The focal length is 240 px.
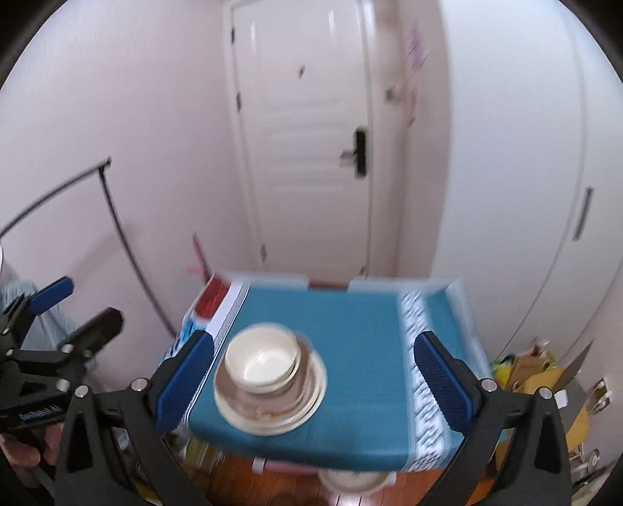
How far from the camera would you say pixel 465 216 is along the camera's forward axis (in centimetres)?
54.1

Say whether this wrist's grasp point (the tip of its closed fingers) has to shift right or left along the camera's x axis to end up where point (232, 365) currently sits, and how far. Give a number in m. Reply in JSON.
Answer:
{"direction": "left", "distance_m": 0.111}

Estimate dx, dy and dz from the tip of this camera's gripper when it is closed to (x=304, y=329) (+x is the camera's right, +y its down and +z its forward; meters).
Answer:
(-0.014, 0.105, 0.357)

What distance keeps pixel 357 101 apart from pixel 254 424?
1.365m

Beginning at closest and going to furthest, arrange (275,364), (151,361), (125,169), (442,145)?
(275,364) < (442,145) < (125,169) < (151,361)

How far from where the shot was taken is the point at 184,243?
98.1 centimetres

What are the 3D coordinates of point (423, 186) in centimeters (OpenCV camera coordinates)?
(38.7, -26.1, 72.7)

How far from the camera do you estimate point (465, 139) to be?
412mm

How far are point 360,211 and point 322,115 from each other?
23.98 inches

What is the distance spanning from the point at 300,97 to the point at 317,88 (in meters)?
0.107

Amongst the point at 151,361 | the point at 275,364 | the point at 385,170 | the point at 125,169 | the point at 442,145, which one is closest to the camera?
the point at 275,364

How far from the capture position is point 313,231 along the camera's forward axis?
5.045 ft

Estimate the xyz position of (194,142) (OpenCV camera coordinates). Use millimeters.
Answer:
(-561, -575, 947)

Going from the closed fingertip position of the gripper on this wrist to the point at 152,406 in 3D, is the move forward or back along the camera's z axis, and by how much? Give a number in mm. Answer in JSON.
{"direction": "back", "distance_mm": 71}

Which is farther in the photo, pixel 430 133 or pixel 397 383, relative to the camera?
pixel 430 133

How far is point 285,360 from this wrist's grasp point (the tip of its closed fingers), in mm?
220

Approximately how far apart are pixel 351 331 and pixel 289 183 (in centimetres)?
113.1

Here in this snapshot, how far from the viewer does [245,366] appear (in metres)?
0.315

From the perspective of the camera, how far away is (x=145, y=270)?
0.761 m

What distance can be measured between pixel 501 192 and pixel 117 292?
1.229 m

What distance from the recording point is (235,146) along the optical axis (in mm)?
1303

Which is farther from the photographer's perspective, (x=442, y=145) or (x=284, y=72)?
(x=284, y=72)

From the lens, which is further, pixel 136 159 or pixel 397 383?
pixel 136 159

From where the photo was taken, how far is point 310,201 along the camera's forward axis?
142.6 cm

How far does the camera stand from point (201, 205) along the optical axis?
42.49 inches

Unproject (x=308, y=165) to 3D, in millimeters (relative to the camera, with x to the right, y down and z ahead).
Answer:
(-16, -559, 1306)

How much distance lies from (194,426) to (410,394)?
0.385 m
